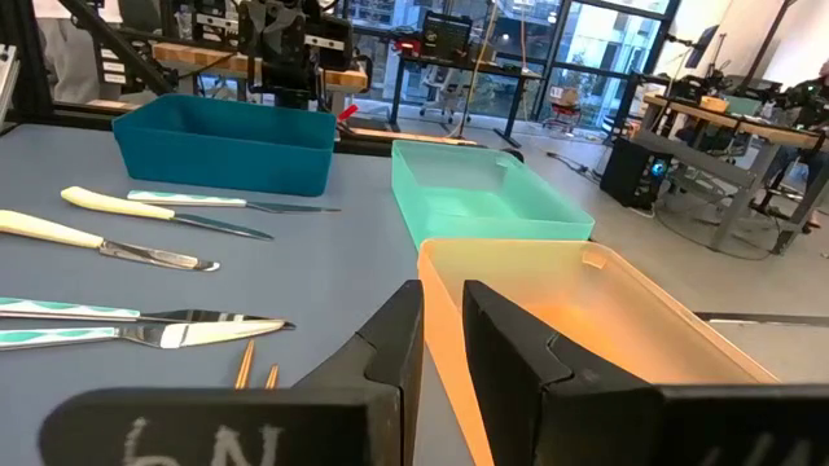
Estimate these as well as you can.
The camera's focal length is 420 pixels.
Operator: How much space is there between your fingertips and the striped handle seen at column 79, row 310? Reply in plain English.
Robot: From the fingertips, the distance to the striped handle seen at column 79, row 310 comes to 32.6 centimeters.
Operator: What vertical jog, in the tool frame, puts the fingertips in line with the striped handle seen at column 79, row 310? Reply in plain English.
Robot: The up/down offset of the striped handle seen at column 79, row 310 from the tool axis, in the gripper's frame, is 10.7 centimeters down.
